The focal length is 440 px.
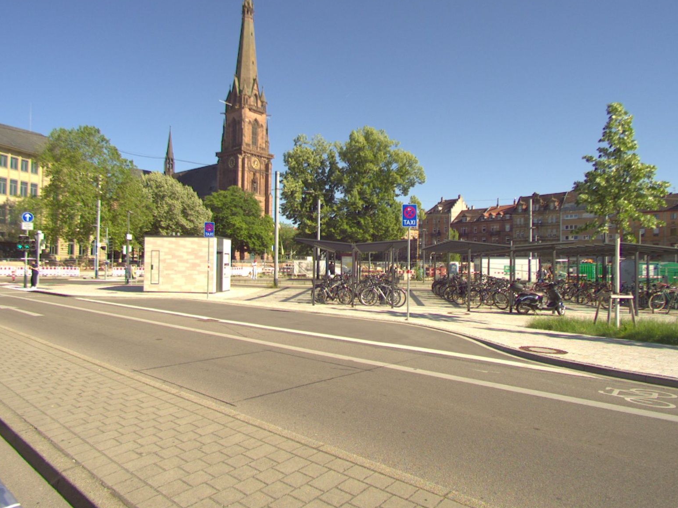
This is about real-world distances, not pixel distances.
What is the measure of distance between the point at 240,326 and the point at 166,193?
6694 centimetres

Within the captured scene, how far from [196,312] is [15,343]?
275 inches

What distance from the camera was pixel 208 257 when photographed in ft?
71.8

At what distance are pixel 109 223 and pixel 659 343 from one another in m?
66.1

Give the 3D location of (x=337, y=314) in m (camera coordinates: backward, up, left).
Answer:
(-13.75, -1.84, 0.07)

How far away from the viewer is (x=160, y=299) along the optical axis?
18.9 meters

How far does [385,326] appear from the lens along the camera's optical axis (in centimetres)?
1111

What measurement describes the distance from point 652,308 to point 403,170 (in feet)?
144

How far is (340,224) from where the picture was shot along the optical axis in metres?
58.6

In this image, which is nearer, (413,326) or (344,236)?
(413,326)

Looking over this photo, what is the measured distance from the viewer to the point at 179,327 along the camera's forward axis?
1053 cm

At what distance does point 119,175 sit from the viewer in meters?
61.5

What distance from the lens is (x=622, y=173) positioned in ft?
38.4

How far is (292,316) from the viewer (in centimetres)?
1325

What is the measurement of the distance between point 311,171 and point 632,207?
5966 cm

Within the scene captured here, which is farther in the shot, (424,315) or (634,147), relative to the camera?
(424,315)

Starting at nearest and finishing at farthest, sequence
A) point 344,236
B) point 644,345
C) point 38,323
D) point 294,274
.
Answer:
1. point 644,345
2. point 38,323
3. point 294,274
4. point 344,236

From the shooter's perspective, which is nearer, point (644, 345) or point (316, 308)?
point (644, 345)

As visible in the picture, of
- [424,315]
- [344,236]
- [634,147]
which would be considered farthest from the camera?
[344,236]

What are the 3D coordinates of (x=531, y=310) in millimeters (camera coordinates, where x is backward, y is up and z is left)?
(-15441, -1902, -6631)

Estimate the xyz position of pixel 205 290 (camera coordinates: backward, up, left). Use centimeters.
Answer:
(-2183, -177, 670)

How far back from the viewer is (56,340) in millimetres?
8118

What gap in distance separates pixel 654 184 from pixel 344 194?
184 ft
